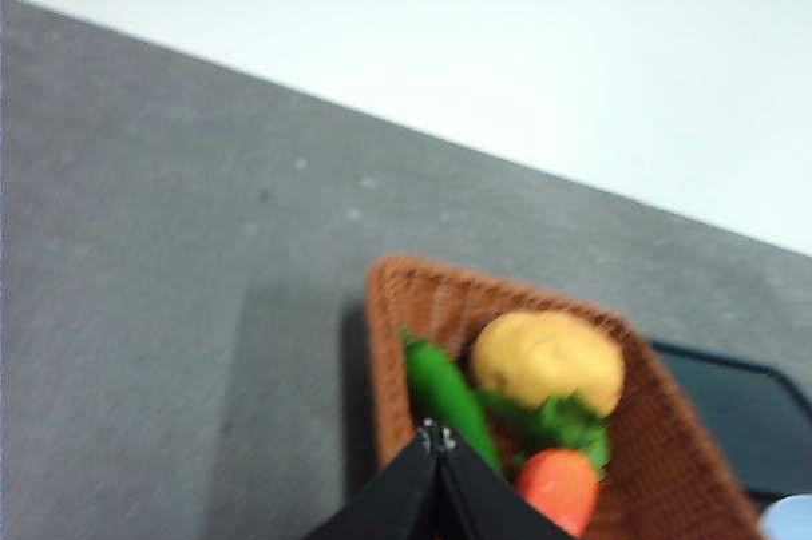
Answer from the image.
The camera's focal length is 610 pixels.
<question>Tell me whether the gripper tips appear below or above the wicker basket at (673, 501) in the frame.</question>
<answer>The gripper tips appear above the wicker basket at (673, 501) in the frame.</answer>
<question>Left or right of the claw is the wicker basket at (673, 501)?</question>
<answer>Right, no doubt.</answer>
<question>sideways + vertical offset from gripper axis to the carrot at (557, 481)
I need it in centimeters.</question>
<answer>To line the gripper up with the carrot at (557, 481) in its own frame, it should move 5.7 centimeters right and 10.1 centimeters down.</answer>
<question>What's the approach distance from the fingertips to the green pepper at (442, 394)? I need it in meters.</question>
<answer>Roughly 0.171 meters.</answer>
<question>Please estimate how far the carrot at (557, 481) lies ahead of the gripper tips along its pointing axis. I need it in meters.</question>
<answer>That'd be 0.129 meters.</answer>
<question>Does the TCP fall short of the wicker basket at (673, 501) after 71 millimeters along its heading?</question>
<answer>yes</answer>
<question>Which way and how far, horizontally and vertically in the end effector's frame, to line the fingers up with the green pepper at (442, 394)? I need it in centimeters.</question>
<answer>It's 0.2 centimeters right and 7.7 centimeters down in the gripper's frame.</answer>
